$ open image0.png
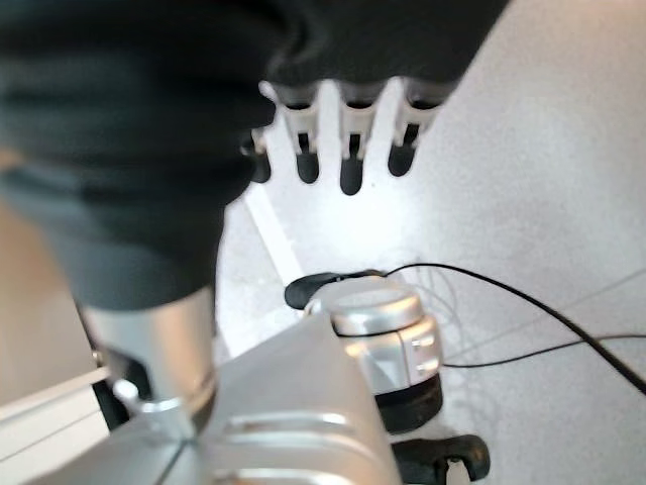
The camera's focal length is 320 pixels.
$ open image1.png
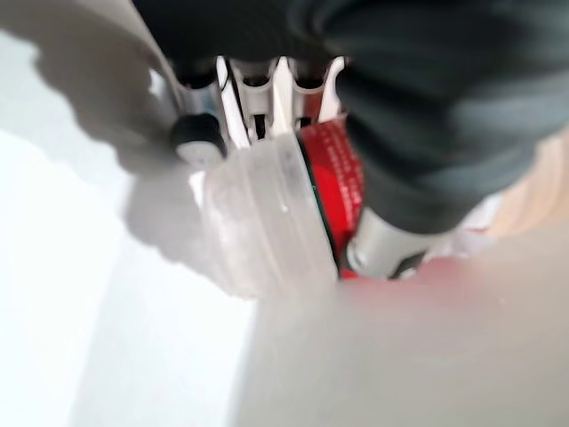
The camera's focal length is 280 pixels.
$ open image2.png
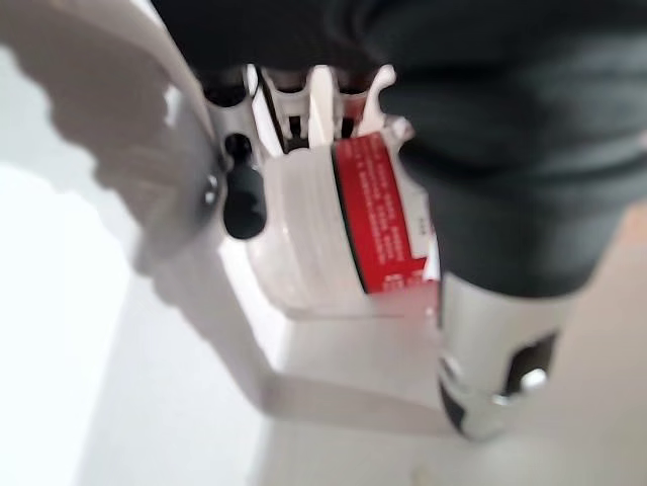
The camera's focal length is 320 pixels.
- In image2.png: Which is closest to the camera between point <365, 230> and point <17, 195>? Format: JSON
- {"estimate": "point <17, 195>"}
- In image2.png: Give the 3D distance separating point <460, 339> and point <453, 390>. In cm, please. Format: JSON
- {"estimate_cm": 2.0}
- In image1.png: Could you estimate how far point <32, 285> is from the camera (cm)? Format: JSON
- {"estimate_cm": 7.0}
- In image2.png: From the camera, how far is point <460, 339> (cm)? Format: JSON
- {"estimate_cm": 7.6}
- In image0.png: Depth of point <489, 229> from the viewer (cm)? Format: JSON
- {"estimate_cm": 57.4}
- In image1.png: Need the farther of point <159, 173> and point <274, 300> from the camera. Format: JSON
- {"estimate": "point <274, 300>"}
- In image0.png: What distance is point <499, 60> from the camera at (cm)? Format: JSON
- {"estimate_cm": 58.1}
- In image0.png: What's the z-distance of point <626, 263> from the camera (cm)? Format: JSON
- {"estimate_cm": 52.7}
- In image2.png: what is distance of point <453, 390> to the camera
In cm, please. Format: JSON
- {"estimate_cm": 8.7}
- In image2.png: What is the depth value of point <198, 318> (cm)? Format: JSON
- {"estimate_cm": 11.3}
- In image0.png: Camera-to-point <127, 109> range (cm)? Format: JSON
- {"estimate_cm": 4.8}
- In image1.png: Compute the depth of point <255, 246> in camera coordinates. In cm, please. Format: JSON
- {"estimate_cm": 11.4}
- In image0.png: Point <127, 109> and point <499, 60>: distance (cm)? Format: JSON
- {"estimate_cm": 73.3}
